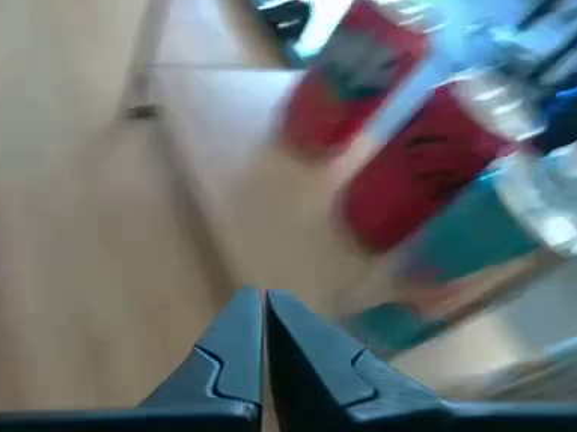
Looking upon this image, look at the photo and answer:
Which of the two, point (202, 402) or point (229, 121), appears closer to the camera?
point (202, 402)

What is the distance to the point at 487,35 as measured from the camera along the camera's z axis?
347.9 cm

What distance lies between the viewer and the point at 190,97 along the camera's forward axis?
0.365 meters

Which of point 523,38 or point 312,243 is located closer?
point 312,243

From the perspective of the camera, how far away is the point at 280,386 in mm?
85

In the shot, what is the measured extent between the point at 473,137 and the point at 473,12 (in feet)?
13.728

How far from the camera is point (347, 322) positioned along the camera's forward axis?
11.52 inches

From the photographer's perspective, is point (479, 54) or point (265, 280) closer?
point (265, 280)

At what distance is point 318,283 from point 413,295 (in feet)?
0.261

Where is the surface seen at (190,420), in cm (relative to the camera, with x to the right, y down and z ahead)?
(-0.7, 1.5, 3.4)

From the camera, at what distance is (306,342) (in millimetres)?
77

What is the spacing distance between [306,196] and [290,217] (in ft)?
0.093

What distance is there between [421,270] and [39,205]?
23.4 cm

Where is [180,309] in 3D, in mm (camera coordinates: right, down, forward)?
(-70, 60, 309)

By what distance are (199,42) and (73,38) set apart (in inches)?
5.19

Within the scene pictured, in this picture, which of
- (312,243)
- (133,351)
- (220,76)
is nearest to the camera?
(133,351)

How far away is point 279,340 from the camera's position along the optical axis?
8.3cm

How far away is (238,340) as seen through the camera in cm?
7.5

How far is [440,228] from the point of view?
0.790ft

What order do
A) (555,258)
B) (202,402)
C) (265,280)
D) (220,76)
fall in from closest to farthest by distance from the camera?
(202,402), (555,258), (265,280), (220,76)

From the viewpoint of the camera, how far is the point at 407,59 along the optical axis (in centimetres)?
32.0

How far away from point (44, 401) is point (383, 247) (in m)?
0.229

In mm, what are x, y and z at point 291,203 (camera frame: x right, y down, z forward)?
(1, -8, 350)
